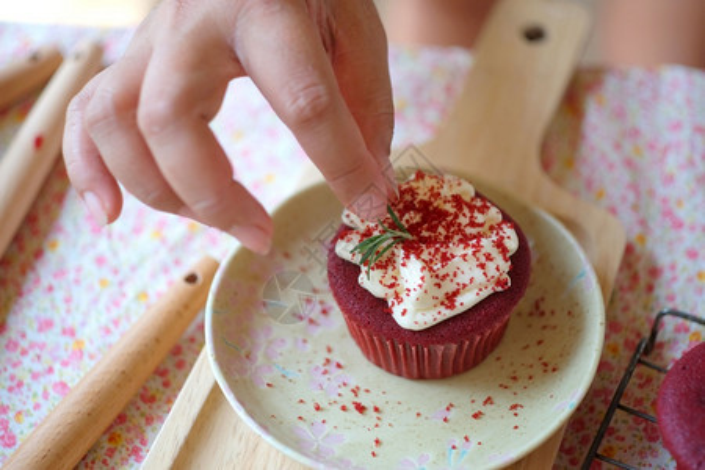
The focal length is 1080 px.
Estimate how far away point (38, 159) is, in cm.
45.7
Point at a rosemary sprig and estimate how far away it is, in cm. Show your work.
Position in the image: (381, 242)
Edge pixels: (359, 263), (401, 223)
Apparent size = sqrt((401 - 359)^2 + (263 - 223)^2) = 58 px
True size: about 2.0 cm
Distance = focal length * true size / apparent size = 1080 * 2.0 / 58 = 37.2 cm
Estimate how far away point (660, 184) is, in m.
0.46
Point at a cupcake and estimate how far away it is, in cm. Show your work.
Position in the image: (430, 278)
Edge pixels: (365, 356), (491, 202)
Apparent size = sqrt((491 - 365)^2 + (356 - 202)^2) = 199 px
True size: about 6.9 cm
Distance = focal length * true size / apparent size = 1080 * 6.9 / 199 = 37.4 cm
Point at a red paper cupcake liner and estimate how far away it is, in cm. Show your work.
Position in the image: (426, 354)
Edge pixels: (362, 353), (495, 347)
Apparent size = sqrt((495 - 362)^2 + (353 - 347)^2) = 133 px
True size: about 4.7 cm
Distance = focal length * true size / apparent size = 1080 * 4.7 / 133 = 38.2 cm
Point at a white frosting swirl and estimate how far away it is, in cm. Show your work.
Position in the image: (436, 251)
Edge pixels: (359, 278), (511, 224)
Apparent size = sqrt((511 - 359)^2 + (278 - 224)^2) = 161 px
True size: about 5.6 cm
Distance = focal length * true size / apparent size = 1080 * 5.6 / 161 = 37.6 cm
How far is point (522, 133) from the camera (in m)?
0.46
